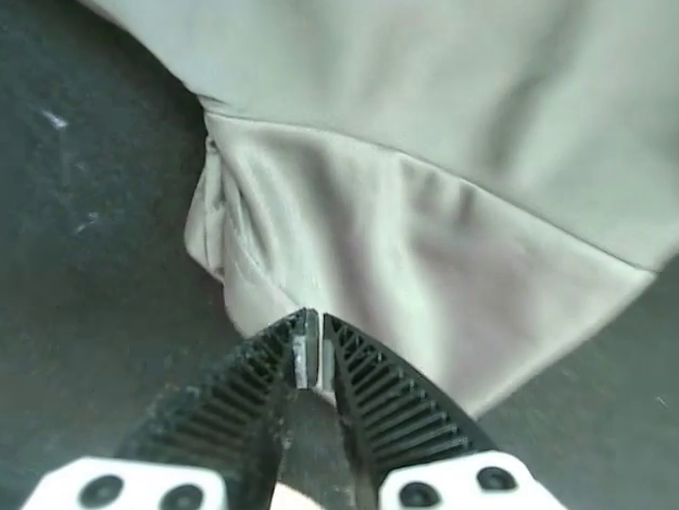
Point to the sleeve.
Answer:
(349, 243)

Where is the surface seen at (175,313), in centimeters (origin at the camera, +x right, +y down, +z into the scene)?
(-5.9, 2.1, 17.6)

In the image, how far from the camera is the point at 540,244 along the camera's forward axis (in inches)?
5.93

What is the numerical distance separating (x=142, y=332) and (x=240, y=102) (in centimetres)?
9.4

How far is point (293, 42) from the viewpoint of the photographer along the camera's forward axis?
13.0cm

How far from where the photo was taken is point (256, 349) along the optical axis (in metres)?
0.111

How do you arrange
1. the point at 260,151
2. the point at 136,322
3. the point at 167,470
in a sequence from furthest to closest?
1. the point at 136,322
2. the point at 260,151
3. the point at 167,470

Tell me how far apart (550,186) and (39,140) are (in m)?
0.155

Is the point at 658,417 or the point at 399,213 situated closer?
the point at 399,213

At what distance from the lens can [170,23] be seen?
0.127 metres

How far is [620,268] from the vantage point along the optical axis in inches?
6.05

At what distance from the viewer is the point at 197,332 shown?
0.588ft

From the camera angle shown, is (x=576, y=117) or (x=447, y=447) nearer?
(x=447, y=447)

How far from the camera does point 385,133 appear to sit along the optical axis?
138 millimetres

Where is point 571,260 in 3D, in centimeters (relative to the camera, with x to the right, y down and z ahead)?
(7.1, 0.2, 15.2)

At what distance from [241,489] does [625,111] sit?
0.449 feet

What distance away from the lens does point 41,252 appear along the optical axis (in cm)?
16.7

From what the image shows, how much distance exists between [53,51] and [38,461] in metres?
0.166
